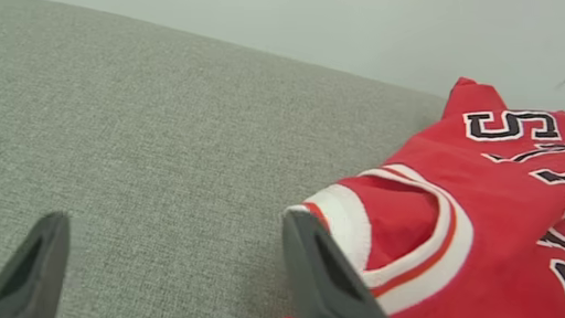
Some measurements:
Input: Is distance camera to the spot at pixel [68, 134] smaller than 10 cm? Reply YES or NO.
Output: NO
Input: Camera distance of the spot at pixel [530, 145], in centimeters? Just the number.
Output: 29.2
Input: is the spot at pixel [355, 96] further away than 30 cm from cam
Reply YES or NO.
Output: YES
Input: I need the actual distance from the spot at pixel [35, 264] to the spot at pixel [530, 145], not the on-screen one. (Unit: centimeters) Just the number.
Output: 26.1
